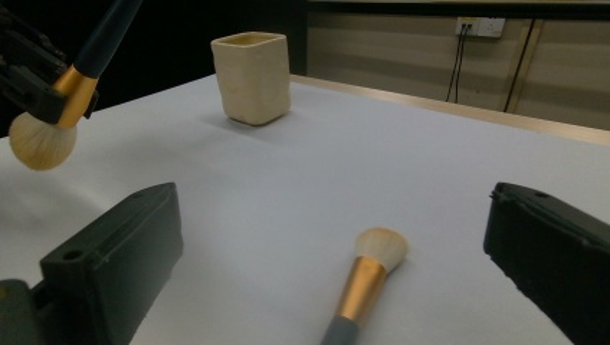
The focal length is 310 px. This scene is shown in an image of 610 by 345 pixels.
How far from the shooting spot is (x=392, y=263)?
21.1 centimetres

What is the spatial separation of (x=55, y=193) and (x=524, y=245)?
1.314 feet

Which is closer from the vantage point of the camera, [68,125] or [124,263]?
[124,263]

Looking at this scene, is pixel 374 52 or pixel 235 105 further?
pixel 374 52

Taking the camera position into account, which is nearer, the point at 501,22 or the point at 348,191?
the point at 348,191

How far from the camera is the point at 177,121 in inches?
18.52

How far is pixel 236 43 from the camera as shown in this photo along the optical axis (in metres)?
0.444

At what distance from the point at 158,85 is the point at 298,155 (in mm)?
720

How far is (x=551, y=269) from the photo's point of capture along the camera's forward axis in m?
0.069

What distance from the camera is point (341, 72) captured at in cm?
172.2

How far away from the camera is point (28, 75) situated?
8.38 inches

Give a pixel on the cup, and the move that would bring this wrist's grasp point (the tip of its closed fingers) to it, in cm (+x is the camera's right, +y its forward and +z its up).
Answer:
(252, 76), offset (-7.4, 28.1, 12.6)

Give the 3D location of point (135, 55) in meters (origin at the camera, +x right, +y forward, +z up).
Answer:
(-0.448, 0.826, 0.311)

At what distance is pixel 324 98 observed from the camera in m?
0.518

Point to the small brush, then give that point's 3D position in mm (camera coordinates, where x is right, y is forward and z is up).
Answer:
[367, 283], at (39, 195, -70)

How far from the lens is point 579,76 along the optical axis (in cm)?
118.0

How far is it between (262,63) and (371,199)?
0.225 metres

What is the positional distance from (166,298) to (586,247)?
22.2 centimetres

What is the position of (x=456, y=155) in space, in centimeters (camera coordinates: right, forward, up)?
(16.8, 34.4, 1.8)
